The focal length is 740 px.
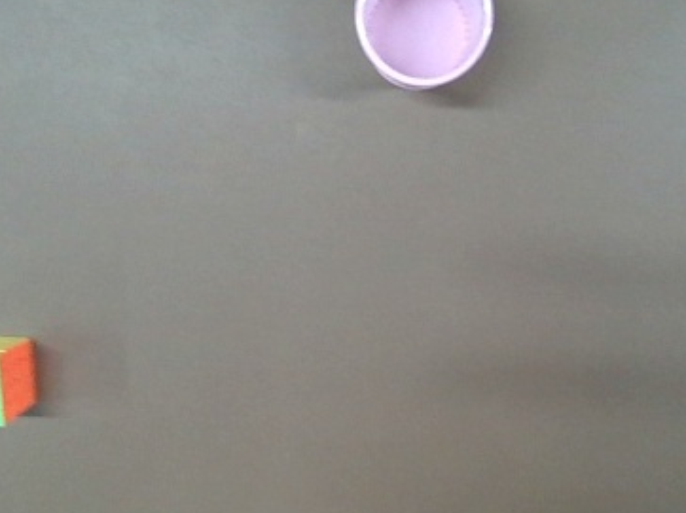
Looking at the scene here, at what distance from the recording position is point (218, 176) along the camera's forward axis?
617mm

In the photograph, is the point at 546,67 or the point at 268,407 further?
the point at 268,407

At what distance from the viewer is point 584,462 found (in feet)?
2.091

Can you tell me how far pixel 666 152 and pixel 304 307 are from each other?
1.072ft

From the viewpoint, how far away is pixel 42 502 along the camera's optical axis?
2.212 ft

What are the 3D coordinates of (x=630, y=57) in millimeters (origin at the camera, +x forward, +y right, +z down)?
(582, 229, -158)

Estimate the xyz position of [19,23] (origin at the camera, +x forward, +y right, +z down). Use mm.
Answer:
(608, -251, -180)

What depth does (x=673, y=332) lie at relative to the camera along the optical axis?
61.5cm

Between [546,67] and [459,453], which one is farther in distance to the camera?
[459,453]

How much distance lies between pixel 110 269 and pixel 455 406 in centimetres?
31.8

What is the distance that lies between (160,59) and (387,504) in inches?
16.77

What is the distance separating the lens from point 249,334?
637mm

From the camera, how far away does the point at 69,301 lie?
0.642 metres

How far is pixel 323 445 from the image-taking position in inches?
25.55

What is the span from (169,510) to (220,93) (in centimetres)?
37.2

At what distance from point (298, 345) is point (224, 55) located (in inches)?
9.57

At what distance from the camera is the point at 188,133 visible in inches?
24.13

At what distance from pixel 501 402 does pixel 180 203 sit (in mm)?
322

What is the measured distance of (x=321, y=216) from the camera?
2.024 ft

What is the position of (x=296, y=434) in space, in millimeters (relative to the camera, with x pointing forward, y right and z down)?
(649, -41, 159)
